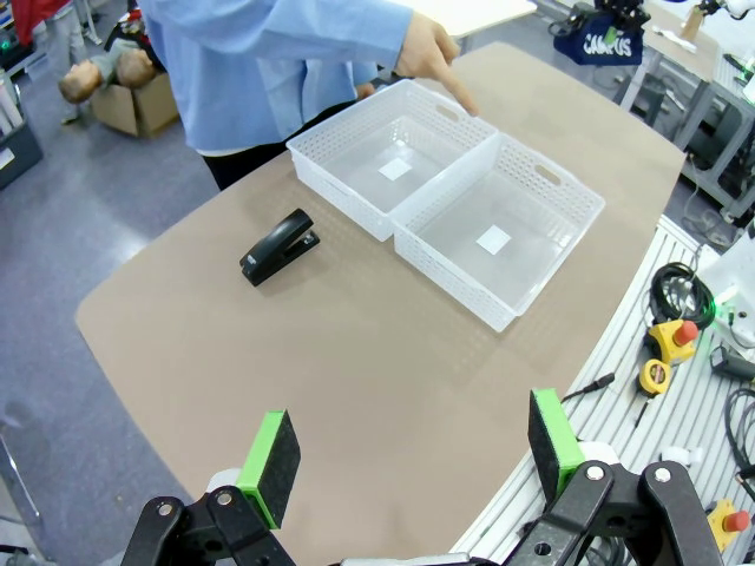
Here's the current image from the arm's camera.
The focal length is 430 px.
1. What's the z-distance of the stapler located at x=280, y=247 from the camera in mm? A rough figure will do. Number only.
561
2. longest dimension the stapler located at x=280, y=247
Give it in mm. A rough figure will do. Number only.
117
